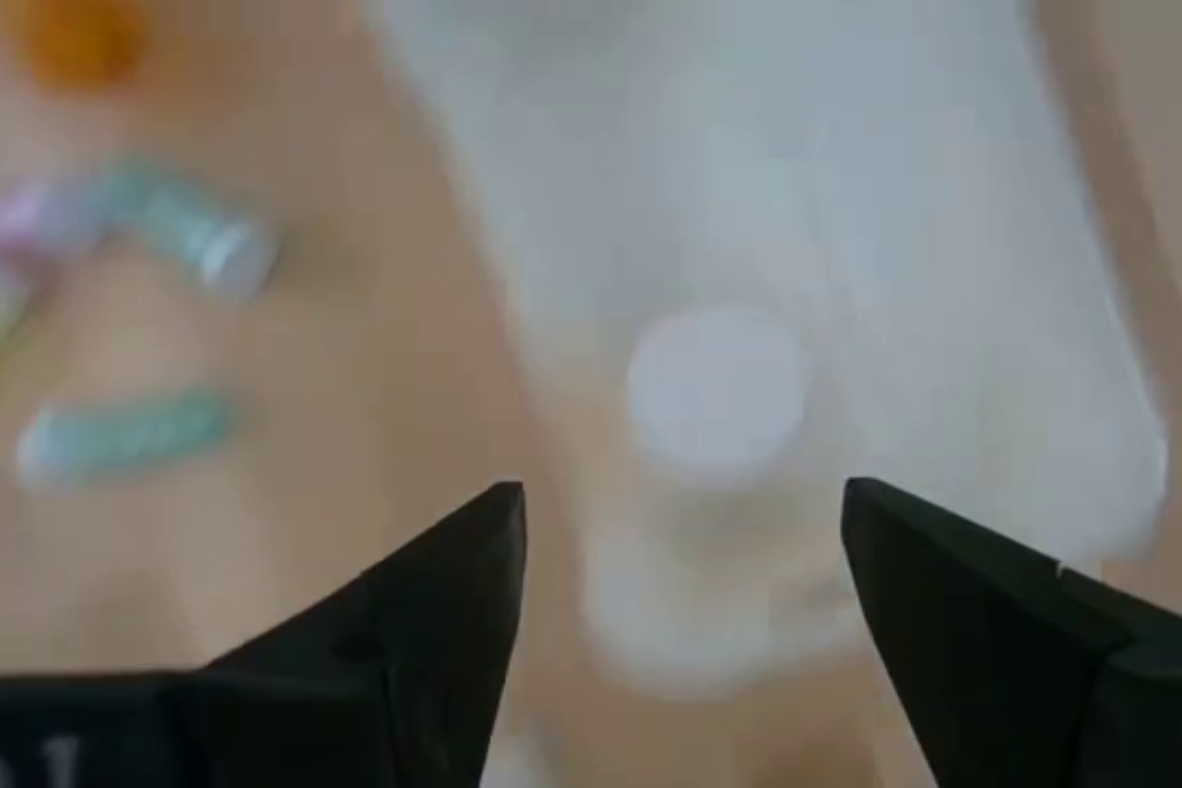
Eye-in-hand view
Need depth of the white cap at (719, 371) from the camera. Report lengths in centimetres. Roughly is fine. ~25 cm.
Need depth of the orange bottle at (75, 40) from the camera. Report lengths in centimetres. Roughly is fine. ~25 cm.
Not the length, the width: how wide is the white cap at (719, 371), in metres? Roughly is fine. ~0.06 m.
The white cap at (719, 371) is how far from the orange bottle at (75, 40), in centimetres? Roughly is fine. ~26 cm.
